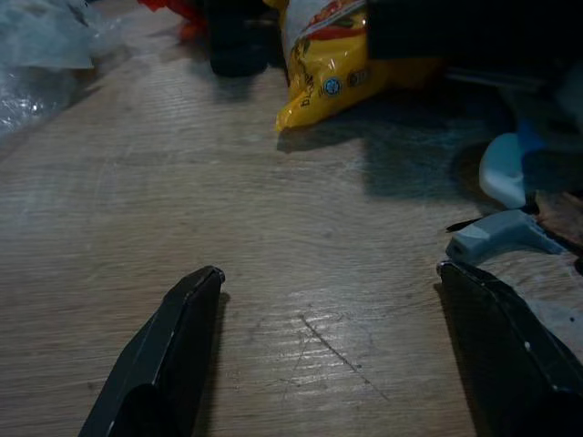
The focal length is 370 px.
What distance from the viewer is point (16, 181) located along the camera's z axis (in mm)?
158

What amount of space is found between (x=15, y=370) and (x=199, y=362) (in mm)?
64

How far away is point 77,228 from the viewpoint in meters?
0.14

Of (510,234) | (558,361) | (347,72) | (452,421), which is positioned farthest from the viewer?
(347,72)

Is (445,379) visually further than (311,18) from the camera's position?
No

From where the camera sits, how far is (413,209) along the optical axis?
131 millimetres

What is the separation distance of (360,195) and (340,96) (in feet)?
0.15

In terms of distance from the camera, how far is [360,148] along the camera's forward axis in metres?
0.15

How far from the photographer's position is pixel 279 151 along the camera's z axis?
15.5 centimetres

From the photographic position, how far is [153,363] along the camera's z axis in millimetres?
70

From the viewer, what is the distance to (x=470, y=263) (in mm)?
118

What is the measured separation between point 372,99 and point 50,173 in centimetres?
14.6

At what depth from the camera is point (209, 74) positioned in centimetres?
19.9

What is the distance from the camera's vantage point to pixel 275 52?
0.20 meters

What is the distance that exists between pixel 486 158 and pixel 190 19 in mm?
189

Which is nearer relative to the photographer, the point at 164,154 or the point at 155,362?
the point at 155,362

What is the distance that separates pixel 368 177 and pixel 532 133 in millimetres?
62

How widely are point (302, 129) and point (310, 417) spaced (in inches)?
4.43

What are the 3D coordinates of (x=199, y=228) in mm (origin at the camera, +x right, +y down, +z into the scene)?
(-35, 2, 134)

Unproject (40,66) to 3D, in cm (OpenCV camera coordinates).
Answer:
(-12.6, -7.7, 18.2)

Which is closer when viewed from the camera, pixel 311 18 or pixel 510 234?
pixel 510 234

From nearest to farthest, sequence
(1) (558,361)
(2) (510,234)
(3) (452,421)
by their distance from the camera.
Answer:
(1) (558,361), (3) (452,421), (2) (510,234)

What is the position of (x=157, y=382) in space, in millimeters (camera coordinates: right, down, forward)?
(-25, 29, 68)
